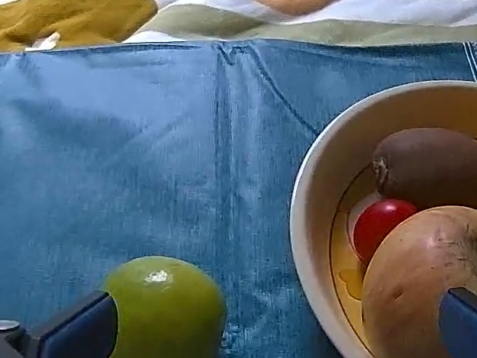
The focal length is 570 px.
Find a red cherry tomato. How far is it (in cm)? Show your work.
Pixel: (374, 217)
Opposite edges: (354, 248), (401, 200)
Size in pixels = √((401 − 354)² + (248 − 200)²) = 67 px
Physical size ≈ 3.0 cm
Depth = focal length × physical size ÷ size in pixels = 570 × 3.0 ÷ 67 = 25.5 cm
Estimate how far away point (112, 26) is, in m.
0.70
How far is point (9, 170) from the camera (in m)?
0.29
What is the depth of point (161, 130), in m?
0.32
